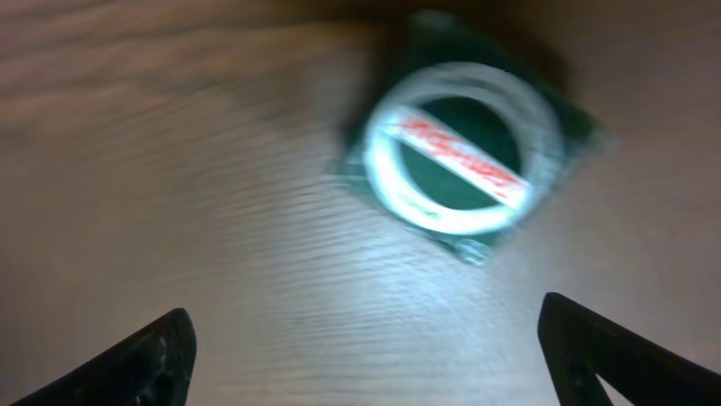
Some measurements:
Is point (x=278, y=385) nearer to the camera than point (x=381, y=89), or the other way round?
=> point (x=381, y=89)
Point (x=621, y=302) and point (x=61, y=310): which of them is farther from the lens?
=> point (x=61, y=310)
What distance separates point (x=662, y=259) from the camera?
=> 148 millimetres
